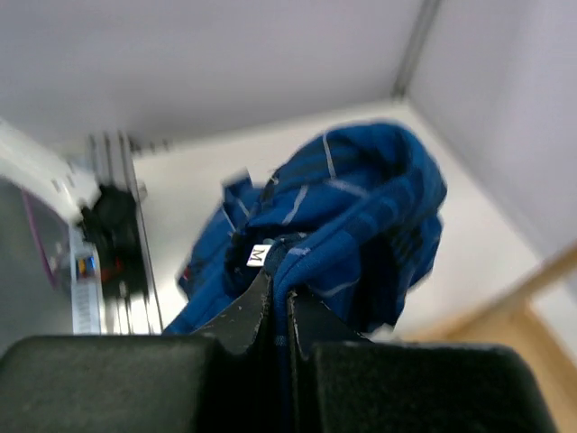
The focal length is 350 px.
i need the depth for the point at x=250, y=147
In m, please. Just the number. 0.814
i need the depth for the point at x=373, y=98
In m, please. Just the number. 0.980
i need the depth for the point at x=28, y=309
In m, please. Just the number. 0.559
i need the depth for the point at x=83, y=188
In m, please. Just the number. 0.500
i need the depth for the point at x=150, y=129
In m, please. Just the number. 0.810
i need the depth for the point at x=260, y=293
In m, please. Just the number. 0.106
